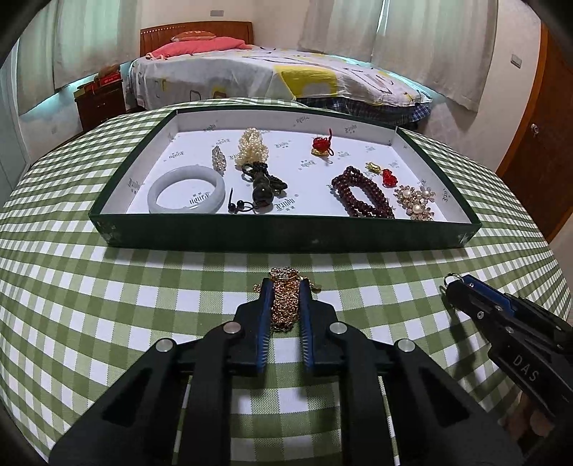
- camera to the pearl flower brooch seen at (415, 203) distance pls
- 0.19 m
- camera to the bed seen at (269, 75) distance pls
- 0.40 m
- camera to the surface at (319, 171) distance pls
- 0.22 m
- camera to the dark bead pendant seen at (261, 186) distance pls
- 0.17 m
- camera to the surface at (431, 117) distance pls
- 1.20 m
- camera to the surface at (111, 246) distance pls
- 0.13 m
